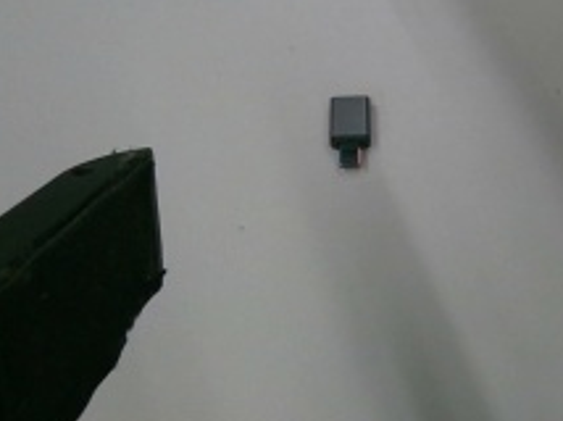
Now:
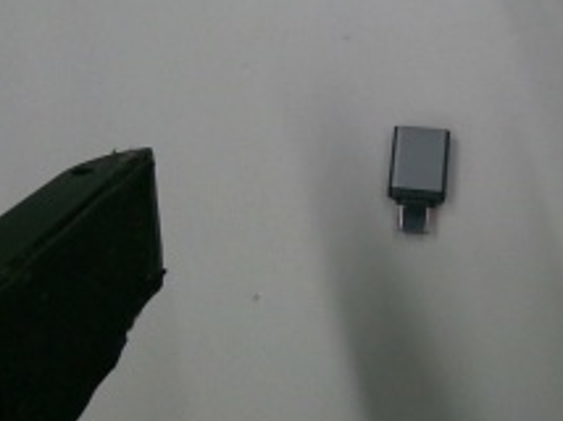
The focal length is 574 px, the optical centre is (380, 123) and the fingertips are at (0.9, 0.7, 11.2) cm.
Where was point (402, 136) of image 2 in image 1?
[336, 104]
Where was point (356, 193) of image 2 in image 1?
[306, 147]
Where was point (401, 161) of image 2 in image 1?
[336, 121]
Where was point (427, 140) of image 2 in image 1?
[353, 104]
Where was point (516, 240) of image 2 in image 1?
[424, 163]
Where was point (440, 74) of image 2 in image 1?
[358, 62]
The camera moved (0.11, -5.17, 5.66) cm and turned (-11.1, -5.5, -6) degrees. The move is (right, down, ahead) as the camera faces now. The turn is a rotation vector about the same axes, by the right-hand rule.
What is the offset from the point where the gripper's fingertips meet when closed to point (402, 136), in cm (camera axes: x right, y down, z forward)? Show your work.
In image 1: (336, 104)
Lens distortion: small
With the camera's turn undone = (336, 104) rotated by (11.1, 5.5, 6) degrees = (399, -11)
Shift in y = -11 - 136 = -147 px
Pixels from centre = -11 - 123 = -134 px
Depth = (focal length * move down - pixels from centre * move ahead) / shift = (574 * (-5.17) - (-134) * 5.66) / (-147) = (-2967.58 - (-758.44)) / (-147) = -2209.14 / (-147) = 15.0 cm
Right of the camera = (x - centre x) * depth / focal length = (402 - 380) * 15.0 / 574 = 0.6 cm
Down from the camera = (y - centre y) * depth / focal length = (136 - 123) * 15.0 / 574 = 0.3 cm
Offset = (right, down, depth) - fingertips = (0.6, 0.3, 15.0) - (0.9, 0.7, 11.2) = (-0.3, -0.4, 3.8) cm
Is that point where the fingertips would close? no
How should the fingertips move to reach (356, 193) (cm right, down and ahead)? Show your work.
In image 1: (306, 147)
Lens distortion: small
With the camera's turn undone = (306, 147) rotated by (11.1, 5.5, 6) degrees = (365, 30)
Shift in y = 30 - 193 = -163 px
Pixels from centre = 30 - 123 = -93 px
Depth = (focal length * move down - pixels from centre * move ahead) / shift = (574 * (-5.17) - (-93) * 5.66) / (-163) = (-2967.58 - (-526.38)) / (-163) = -2441.2 / (-163) = 15.0 cm
Right of the camera = (x - centre x) * depth / focal length = (356 - 380) * 15.0 / 574 = -0.6 cm
Down from the camera = (y - centre y) * depth / focal length = (193 - 123) * 15.0 / 574 = 1.8 cm
Offset = (right, down, depth) - fingertips = (-0.6, 1.8, 15.0) - (0.9, 0.7, 11.2) = (-1.5, 1.1, 3.8) cm
Is that point where the fingertips would close? no
